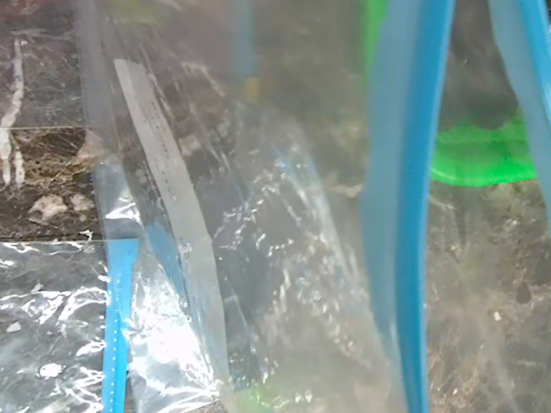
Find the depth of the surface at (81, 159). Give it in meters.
around 0.343 meters
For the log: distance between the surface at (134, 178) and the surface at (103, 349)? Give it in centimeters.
around 9.0 centimeters
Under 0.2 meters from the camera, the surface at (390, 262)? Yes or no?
yes
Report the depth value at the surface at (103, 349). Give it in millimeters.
around 353 millimeters
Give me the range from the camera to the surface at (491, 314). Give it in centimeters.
around 41.3 centimeters
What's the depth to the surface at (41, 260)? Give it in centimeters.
around 34.3 centimeters
